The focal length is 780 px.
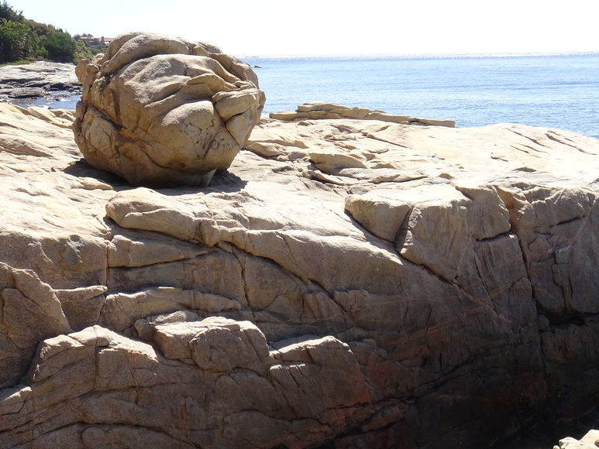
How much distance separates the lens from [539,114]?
2355 inches

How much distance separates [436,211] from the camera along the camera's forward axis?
13741 millimetres

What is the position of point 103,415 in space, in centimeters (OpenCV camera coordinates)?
(-262, 255, 1045)

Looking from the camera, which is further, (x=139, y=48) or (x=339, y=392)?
(x=139, y=48)

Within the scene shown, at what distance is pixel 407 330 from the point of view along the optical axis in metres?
13.2

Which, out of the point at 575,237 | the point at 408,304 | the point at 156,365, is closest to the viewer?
the point at 156,365

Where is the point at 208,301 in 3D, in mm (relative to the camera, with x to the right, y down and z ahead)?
(-1359, 1157, 11727)

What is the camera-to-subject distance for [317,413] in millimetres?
11986

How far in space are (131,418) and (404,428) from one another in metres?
4.74

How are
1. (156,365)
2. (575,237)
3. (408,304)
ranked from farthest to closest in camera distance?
(575,237)
(408,304)
(156,365)

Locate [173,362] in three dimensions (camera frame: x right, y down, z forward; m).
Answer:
(-1.76, 1.94, 10.93)

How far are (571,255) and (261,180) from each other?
638 centimetres

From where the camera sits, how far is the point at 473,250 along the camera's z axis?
14.2m

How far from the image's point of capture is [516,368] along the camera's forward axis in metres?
14.6

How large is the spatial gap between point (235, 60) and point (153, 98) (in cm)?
256

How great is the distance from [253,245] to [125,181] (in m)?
3.82

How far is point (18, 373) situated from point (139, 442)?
184 cm

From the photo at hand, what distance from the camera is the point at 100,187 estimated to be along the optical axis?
1368 cm

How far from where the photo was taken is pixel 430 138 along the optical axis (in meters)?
20.4

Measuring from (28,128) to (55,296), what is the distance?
810cm

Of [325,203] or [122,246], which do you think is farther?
[325,203]

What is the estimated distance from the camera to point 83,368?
1041 cm

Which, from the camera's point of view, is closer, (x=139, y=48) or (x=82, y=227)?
(x=82, y=227)
